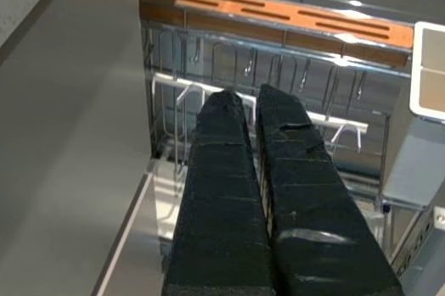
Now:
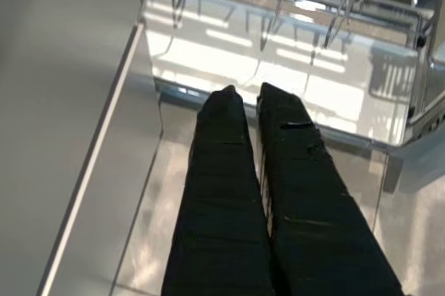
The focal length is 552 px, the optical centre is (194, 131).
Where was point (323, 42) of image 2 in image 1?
hidden
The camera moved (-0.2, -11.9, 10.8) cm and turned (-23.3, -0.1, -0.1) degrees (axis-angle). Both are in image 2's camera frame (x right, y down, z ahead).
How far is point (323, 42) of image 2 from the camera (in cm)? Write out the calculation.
In image 1: hidden, so can't triangulate
Depth ≈ 78.7 cm
